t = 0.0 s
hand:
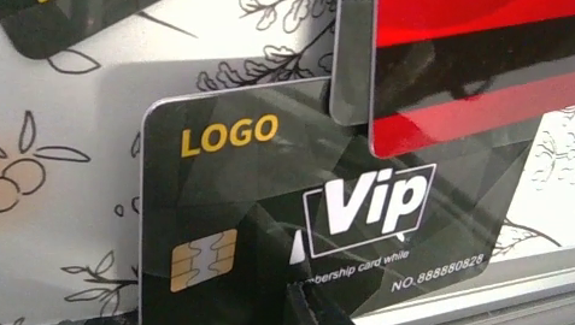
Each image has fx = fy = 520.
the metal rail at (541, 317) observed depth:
17 cm.
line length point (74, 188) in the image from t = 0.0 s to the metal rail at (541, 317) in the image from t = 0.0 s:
15 cm.
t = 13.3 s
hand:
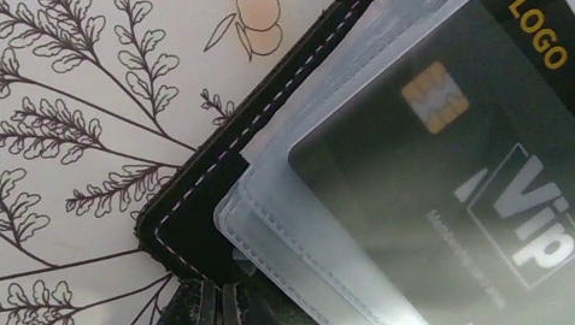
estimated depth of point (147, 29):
9 cm.
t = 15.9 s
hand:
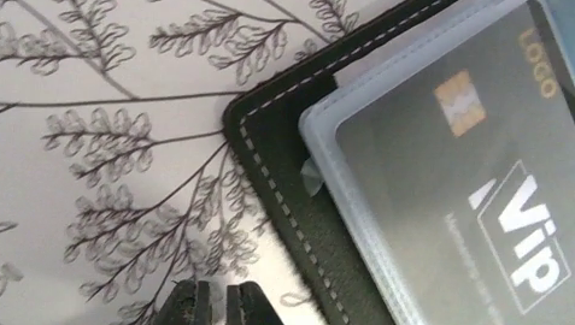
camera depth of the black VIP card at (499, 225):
12 cm.
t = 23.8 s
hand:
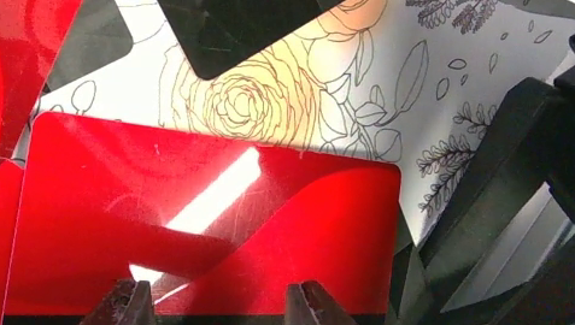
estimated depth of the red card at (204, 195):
10 cm.
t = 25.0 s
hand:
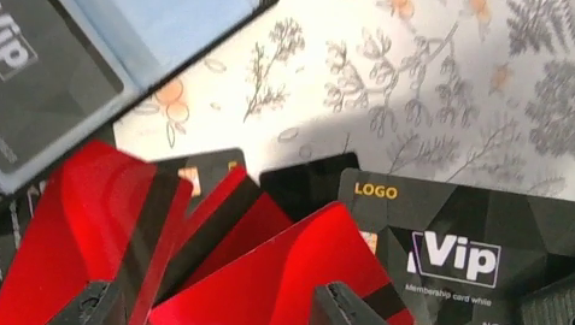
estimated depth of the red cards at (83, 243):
19 cm.
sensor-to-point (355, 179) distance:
20 cm.
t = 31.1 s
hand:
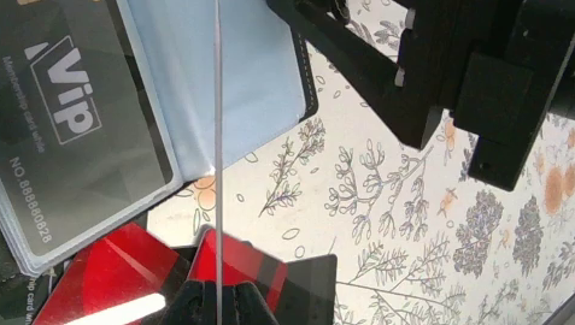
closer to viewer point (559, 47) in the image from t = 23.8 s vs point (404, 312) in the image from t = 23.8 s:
Point (404, 312) in the image from t = 23.8 s.
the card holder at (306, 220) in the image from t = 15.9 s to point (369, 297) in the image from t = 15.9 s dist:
2 cm.
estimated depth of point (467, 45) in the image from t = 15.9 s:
11 cm.
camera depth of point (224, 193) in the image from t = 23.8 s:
11 cm.
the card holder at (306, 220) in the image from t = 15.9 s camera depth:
10 cm.
